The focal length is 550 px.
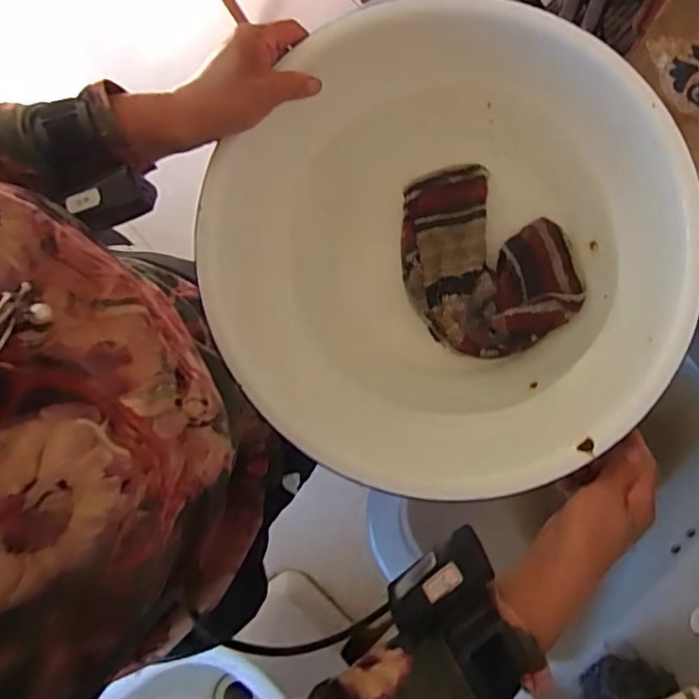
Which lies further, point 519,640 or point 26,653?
point 519,640

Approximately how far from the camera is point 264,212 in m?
0.578

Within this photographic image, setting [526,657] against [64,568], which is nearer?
[64,568]

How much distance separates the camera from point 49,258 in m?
0.299

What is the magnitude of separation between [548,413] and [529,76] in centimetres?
29.6

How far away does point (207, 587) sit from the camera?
461mm

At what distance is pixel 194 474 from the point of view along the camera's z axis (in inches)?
12.68

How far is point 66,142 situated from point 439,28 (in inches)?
11.77

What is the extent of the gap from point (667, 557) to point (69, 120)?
2.024 feet

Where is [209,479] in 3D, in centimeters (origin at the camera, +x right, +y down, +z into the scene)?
(-6.9, 6.3, 33.2)

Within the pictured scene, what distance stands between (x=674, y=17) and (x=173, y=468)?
2.360 ft

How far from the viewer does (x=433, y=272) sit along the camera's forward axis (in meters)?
0.494

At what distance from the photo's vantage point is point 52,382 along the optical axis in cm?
28.0

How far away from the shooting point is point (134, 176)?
407 millimetres

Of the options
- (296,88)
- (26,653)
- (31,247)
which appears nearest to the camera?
(26,653)

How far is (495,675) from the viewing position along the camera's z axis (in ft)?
1.199

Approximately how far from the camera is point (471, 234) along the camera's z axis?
1.594 feet

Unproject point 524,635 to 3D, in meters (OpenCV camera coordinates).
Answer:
(0.116, 0.176, 0.374)

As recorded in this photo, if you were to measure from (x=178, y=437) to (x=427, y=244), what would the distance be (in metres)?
0.282

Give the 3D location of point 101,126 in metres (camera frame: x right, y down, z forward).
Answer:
(-0.169, -0.161, 0.399)

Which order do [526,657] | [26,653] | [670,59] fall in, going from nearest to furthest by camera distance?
[26,653] < [526,657] < [670,59]

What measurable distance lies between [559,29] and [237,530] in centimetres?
47.2

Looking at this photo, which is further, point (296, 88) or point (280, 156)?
point (280, 156)
